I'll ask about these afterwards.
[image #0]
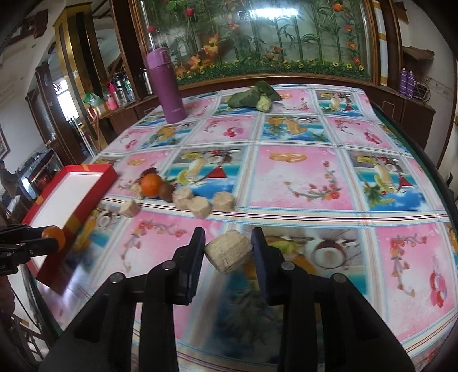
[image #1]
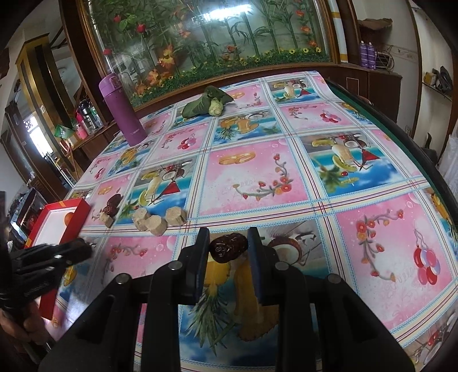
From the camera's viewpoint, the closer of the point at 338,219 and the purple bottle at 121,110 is the point at 338,219.
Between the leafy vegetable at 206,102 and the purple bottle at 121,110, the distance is 237mm.
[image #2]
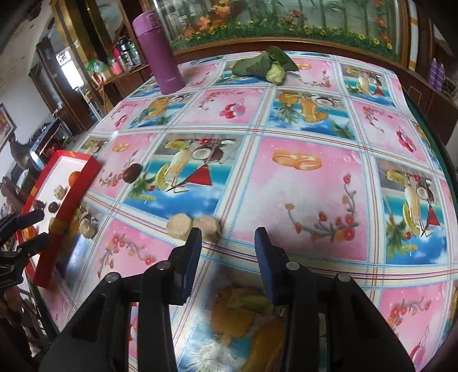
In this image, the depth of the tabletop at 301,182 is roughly 160mm.
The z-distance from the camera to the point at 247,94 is 285mm.
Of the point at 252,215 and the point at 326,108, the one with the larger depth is the point at 326,108.
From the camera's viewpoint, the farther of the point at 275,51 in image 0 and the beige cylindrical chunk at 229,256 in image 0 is the point at 275,51 in image 0.
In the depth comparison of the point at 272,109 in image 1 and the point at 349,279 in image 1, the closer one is the point at 349,279 in image 1.
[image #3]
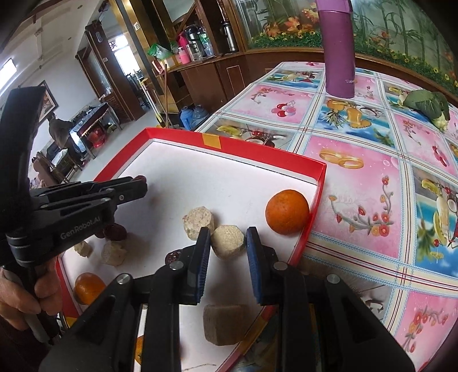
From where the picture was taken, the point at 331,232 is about 123mm away.
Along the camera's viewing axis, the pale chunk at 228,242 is 117mm out.
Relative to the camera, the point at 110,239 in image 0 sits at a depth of 191mm.
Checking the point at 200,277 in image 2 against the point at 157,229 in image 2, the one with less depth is the point at 200,277 in image 2.
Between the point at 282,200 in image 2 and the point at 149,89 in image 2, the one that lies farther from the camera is the point at 149,89 in image 2.
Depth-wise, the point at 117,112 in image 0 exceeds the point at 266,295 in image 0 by 1277mm.
